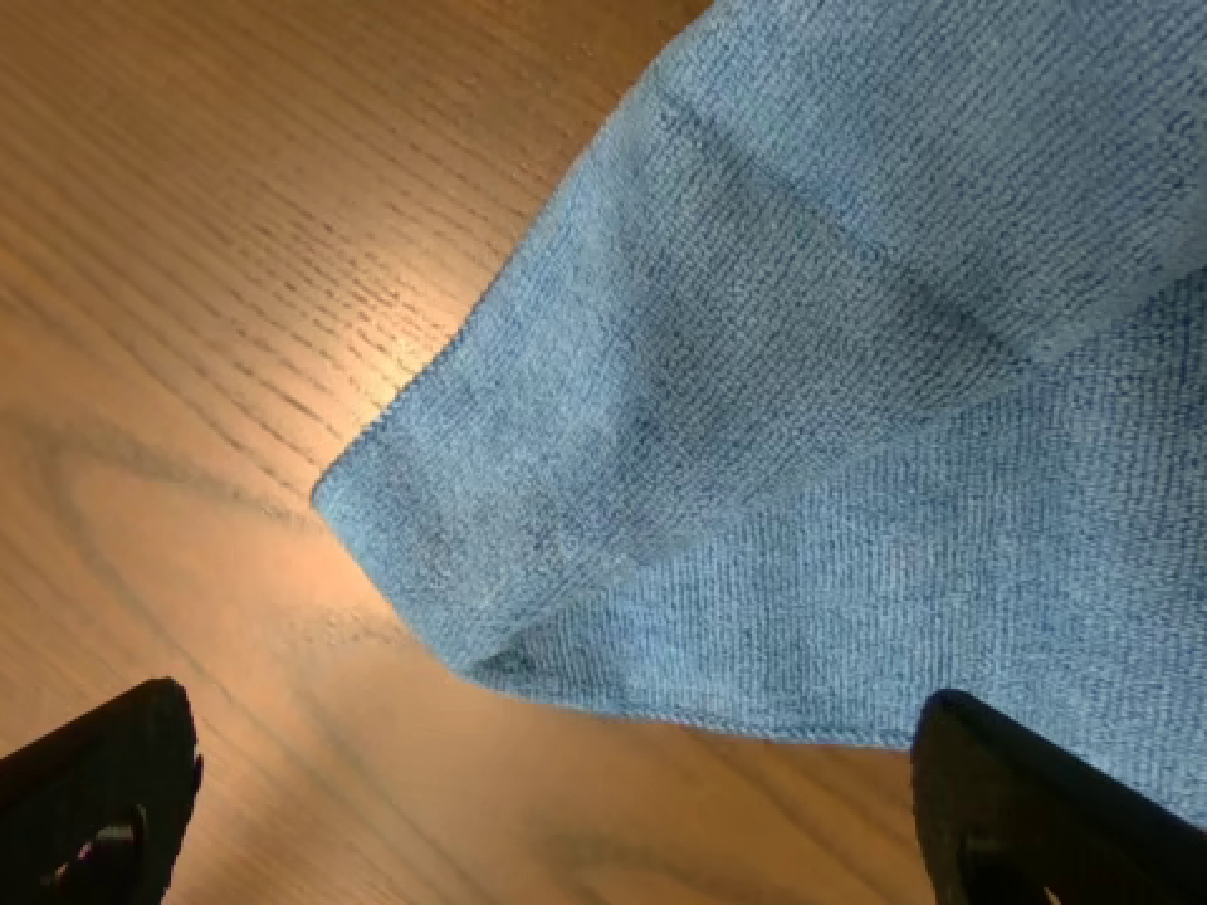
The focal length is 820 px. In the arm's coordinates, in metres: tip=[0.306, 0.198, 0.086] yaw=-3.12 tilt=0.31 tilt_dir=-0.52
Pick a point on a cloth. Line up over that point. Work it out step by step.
Cloth: at (873, 426)
Going straight down, the gripper lands at: (650, 514)
Offset right in the image: about 0.041 m
Offset up in the image: about 0.022 m
Image right, in the arm's axes = (cos(yaw), sin(yaw)) = (cos(-3.12), sin(-3.12)) = (-1.000, -0.022)
Image up, in the arm's axes = (-sin(yaw), cos(yaw)) = (0.022, -1.000)
Move = offset right * image right + offset up * image up = 0.041 * (-1.000, -0.022) + 0.022 * (0.022, -1.000) = (-0.041, -0.023) m
Target = tip + move = (0.306, 0.198) + (-0.041, -0.023) = (0.265, 0.175) m
Distance to move = sqrt((-0.041)^2 + (-0.023)^2) = 0.047 m
Already lined up (within 0.02 m)? 0.047 >= 0.02, so no
